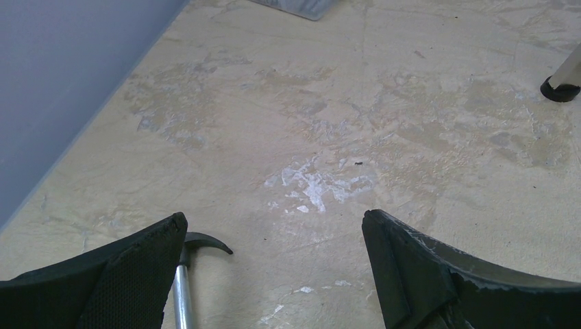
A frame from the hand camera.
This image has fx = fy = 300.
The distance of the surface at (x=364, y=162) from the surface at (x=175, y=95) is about nineteen centimetres.
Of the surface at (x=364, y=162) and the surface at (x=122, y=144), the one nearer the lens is the surface at (x=364, y=162).
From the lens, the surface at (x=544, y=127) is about twenty-two centimetres away.
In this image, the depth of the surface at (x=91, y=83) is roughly thirty-one centimetres.
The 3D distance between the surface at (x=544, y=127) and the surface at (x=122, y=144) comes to thirty-four centimetres.
